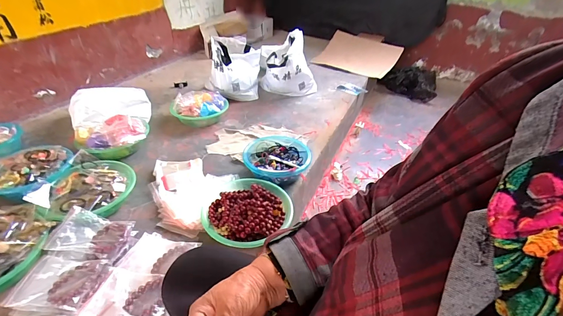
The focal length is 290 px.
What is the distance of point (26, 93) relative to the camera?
125.6cm

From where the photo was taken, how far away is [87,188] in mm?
830

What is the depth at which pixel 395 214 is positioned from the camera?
253 millimetres

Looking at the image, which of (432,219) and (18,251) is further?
(18,251)

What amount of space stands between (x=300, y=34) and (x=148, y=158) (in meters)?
0.973

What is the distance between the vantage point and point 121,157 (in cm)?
101.5

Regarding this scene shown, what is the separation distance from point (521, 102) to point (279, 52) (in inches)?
49.42

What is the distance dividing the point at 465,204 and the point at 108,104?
144.9cm

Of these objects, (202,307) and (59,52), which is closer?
(202,307)

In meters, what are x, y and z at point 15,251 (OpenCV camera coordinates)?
(-0.583, 0.205, 0.643)

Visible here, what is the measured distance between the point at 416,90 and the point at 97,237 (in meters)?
1.928

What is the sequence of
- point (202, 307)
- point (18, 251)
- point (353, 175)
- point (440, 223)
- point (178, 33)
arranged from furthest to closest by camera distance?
point (178, 33) > point (353, 175) > point (18, 251) > point (202, 307) > point (440, 223)

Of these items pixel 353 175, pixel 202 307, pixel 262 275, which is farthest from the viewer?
pixel 353 175

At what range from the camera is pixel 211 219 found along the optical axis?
0.761 metres

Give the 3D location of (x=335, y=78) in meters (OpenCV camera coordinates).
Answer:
(0.327, -0.481, 1.775)

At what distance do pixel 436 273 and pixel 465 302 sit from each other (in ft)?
0.140

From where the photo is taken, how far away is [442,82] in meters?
2.292

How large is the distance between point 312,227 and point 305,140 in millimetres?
825

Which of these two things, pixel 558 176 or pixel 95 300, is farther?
pixel 95 300

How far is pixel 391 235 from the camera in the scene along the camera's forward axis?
22.7 cm

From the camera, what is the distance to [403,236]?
0.215 m

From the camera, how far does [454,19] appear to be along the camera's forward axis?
81.36 inches

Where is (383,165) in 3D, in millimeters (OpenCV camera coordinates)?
(482, 35, 1387)
